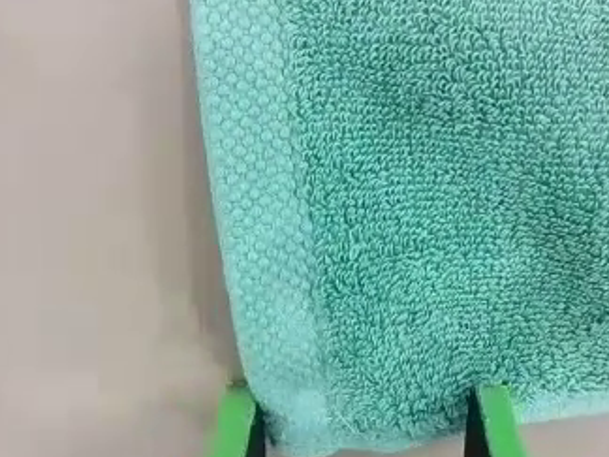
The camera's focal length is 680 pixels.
- From the towel seen at (x=564, y=113), how far is pixel (x=260, y=303)? Reply in plain English.
- 3.0in or so.
- From pixel (x=140, y=377), how far is pixel (x=27, y=283)? Reply in plain English.
- 1.3in or so.
- From pixel (x=192, y=232), how far is pixel (x=29, y=160)? Reply in plain English.
- 1.5in or so.
